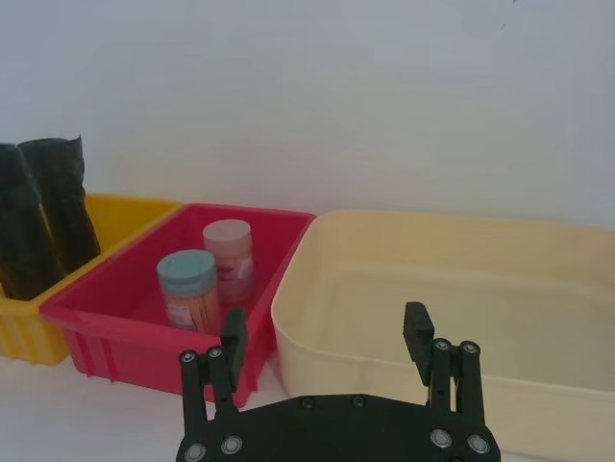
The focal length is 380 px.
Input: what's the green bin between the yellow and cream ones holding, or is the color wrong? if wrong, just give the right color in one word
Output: Red
Input: Measure the straight-line distance from the surface at (180, 236) to the cream tub at (462, 288).
Output: distance from the surface at (180, 236) to the cream tub at (462, 288) is roughly 34.9 centimetres
Input: Could you estimate how far the surface at (430, 209) is from the camera?
Output: The distance from the camera to the surface at (430, 209) comes out to 52.0 centimetres.
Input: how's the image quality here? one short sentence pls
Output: The image is a bit soft and hazy, but the main objects are still easy to make out.
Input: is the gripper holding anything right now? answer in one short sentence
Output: No, the gripper fingers are open with nothing between them.
